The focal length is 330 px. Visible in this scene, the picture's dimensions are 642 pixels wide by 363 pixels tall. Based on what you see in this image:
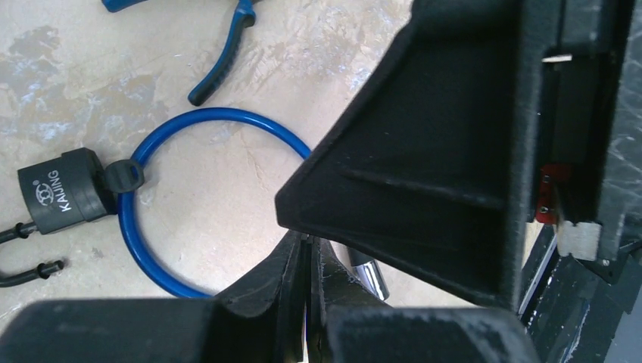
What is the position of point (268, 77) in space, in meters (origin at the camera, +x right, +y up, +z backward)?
(-0.056, 0.104, -0.320)

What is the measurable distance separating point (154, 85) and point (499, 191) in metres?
0.305

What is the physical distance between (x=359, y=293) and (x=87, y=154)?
0.261m

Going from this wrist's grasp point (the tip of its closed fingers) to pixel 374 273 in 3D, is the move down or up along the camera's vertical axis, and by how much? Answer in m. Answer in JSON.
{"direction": "down", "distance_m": 0.060}

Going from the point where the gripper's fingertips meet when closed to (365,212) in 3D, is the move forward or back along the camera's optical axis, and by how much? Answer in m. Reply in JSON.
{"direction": "back", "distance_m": 0.048}

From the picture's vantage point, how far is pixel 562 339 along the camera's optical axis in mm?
376

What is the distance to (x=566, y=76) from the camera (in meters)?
0.078

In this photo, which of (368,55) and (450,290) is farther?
(368,55)

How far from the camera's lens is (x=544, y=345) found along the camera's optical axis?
0.370 meters

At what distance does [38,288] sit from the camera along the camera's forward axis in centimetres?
25.2

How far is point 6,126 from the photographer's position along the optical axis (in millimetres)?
258

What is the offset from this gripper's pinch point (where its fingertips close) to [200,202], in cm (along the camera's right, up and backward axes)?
(-10.4, 0.7, -14.3)

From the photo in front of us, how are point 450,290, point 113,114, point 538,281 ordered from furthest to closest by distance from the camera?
point 538,281
point 113,114
point 450,290

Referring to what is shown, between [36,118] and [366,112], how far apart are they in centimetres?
30.5

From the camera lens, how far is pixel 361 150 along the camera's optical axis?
94 mm

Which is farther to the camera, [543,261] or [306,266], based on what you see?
[543,261]

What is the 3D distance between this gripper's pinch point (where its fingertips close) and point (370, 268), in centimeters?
17.4

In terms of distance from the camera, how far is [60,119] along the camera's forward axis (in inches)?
10.56

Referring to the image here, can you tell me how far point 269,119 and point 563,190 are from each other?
0.257m

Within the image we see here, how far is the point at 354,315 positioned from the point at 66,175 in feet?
0.945

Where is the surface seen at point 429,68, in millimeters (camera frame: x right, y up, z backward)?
(25, 27, -76)

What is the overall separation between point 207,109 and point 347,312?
29.3 centimetres

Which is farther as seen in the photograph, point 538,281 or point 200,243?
point 538,281

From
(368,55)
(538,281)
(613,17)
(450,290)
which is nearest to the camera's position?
(613,17)

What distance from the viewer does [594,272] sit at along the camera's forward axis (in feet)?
1.303

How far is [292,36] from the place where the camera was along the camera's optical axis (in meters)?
0.332

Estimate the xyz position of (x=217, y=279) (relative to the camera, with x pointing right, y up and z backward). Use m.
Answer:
(-0.095, -0.085, -0.288)
